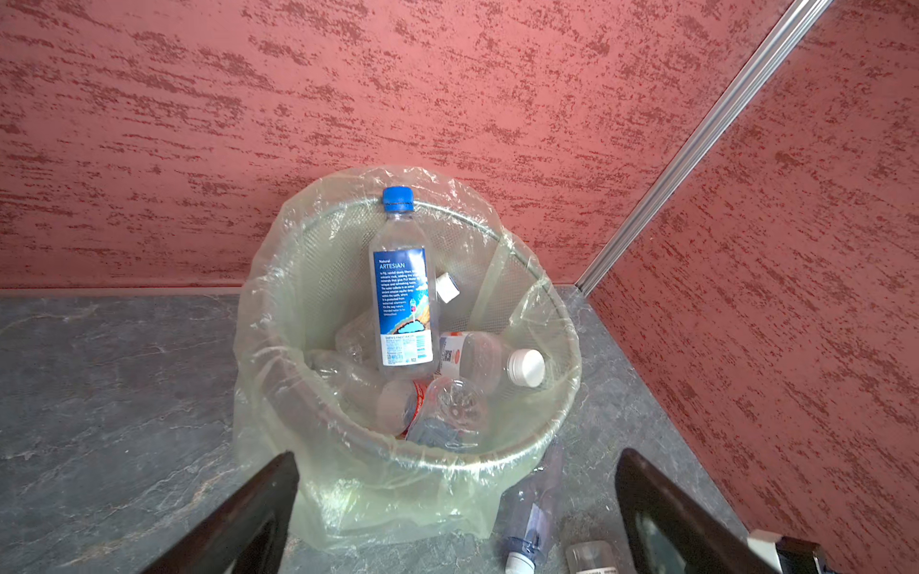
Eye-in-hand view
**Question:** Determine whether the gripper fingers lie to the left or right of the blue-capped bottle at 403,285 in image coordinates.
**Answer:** right

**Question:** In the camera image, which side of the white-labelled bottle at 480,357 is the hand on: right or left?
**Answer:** left

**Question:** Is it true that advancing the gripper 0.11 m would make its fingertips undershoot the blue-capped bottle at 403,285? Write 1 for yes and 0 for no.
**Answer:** 1

